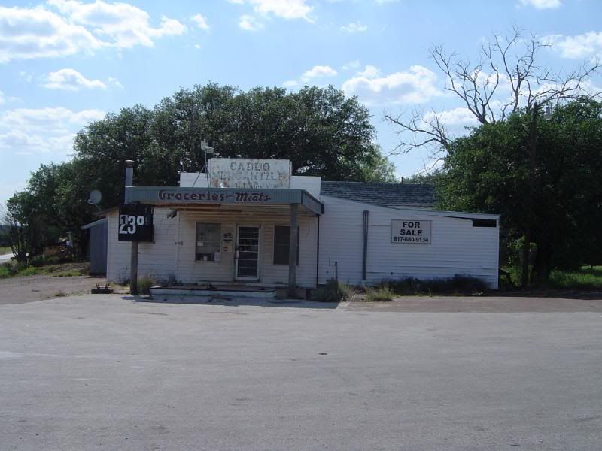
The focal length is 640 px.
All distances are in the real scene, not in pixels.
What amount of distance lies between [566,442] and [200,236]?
63.2 feet

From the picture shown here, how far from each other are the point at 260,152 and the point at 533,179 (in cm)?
2087

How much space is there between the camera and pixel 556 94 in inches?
1268

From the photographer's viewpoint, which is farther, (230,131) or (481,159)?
(230,131)

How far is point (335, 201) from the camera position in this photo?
23094 millimetres

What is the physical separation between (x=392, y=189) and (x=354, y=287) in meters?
7.73

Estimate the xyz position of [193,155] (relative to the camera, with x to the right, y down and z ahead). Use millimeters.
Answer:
(-6771, -4395, 40406)

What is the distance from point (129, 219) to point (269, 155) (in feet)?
70.3

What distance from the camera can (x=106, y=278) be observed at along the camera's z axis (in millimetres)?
25734

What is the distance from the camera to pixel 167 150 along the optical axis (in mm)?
40219

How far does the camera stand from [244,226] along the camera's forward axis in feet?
77.9

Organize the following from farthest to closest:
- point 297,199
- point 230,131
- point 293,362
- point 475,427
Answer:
point 230,131 → point 297,199 → point 293,362 → point 475,427

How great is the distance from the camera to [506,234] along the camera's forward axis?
25.6 meters

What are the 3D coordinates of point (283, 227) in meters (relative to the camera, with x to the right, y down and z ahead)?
(-0.65, 0.07, 23.69)

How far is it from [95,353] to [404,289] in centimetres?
1380

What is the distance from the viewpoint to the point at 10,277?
33344mm

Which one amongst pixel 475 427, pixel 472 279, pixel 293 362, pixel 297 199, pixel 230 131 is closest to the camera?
pixel 475 427

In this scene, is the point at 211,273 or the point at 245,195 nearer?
the point at 245,195

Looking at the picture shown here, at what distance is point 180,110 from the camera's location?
142ft

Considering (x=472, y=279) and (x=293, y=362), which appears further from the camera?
(x=472, y=279)

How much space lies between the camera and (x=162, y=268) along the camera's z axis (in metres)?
24.0

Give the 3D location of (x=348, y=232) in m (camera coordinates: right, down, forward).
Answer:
(1.70, 0.26, 23.08)

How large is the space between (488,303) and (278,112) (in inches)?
1001
